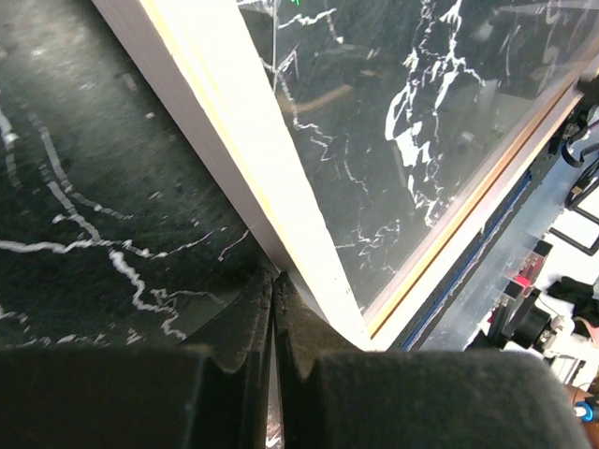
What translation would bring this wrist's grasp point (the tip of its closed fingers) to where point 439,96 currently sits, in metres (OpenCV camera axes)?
(0.073, -0.077, 0.037)

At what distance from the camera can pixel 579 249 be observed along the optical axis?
7.047 feet

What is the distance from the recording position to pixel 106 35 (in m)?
0.07

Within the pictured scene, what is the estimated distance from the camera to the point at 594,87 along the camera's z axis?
24.9 centimetres

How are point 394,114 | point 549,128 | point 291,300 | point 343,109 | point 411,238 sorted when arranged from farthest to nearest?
point 549,128, point 411,238, point 394,114, point 343,109, point 291,300

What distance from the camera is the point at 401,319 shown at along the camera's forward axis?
264mm

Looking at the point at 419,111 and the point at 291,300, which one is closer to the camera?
the point at 291,300

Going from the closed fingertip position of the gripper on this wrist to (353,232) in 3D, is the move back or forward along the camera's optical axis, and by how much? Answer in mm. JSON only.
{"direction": "forward", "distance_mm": 37}

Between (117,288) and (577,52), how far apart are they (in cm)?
37.4

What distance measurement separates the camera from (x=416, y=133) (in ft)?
0.61

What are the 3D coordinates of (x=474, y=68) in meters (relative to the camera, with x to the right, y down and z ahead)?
(0.084, -0.075, 0.199)

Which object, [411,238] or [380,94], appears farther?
[411,238]

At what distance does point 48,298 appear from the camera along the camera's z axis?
89 millimetres

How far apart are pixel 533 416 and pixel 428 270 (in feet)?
0.82

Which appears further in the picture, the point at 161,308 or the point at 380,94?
the point at 380,94

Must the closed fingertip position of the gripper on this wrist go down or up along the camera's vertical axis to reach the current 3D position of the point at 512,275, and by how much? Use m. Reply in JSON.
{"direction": "down", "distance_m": 0.078}

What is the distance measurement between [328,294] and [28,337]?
10.2 centimetres

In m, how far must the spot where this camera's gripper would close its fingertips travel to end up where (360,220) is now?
0.06

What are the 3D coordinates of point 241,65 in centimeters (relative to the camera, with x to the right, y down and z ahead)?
(-1.3, -3.5, 8.9)

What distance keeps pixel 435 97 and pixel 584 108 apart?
0.34m

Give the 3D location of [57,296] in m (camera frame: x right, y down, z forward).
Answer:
(-0.056, 0.017, 0.090)

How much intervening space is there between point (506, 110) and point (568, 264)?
7.689ft

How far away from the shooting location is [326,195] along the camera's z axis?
155mm

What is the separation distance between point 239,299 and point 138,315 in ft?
0.10

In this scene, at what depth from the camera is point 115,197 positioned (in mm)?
90

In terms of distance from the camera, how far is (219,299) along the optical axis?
13.7 cm

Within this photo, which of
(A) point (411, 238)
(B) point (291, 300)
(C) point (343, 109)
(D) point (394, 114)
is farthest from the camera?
(A) point (411, 238)
